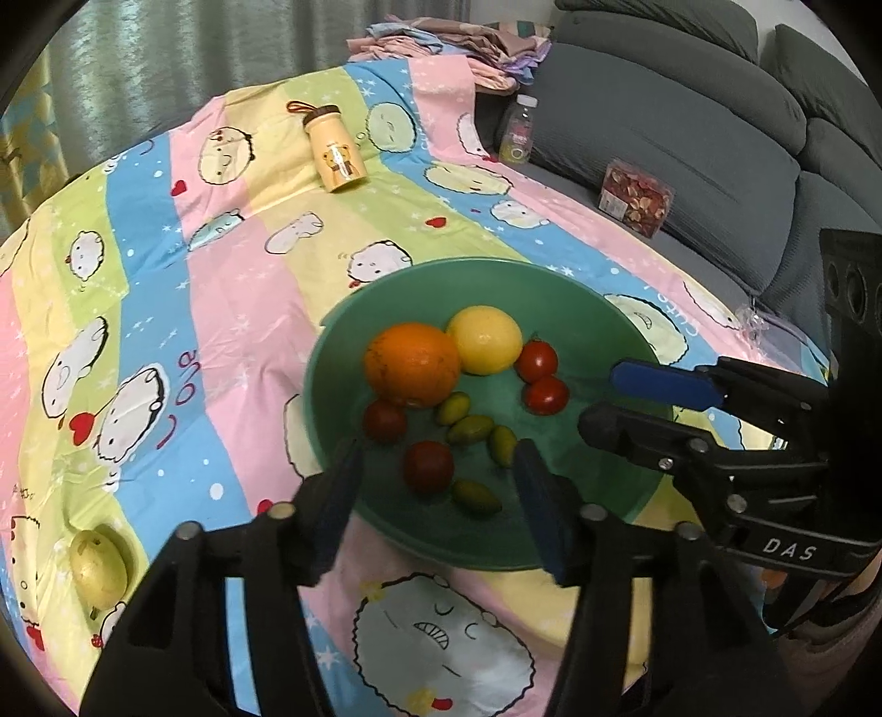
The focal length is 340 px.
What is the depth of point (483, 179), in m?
0.519
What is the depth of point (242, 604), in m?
0.148
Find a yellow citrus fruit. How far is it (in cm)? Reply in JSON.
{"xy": [485, 340], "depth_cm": 23.5}
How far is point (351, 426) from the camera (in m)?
0.205
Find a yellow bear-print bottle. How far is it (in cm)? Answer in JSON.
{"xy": [336, 148], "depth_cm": 40.8}
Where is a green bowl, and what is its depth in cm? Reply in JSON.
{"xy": [469, 265], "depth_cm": 24.0}
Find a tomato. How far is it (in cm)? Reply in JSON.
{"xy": [429, 466], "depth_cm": 19.0}
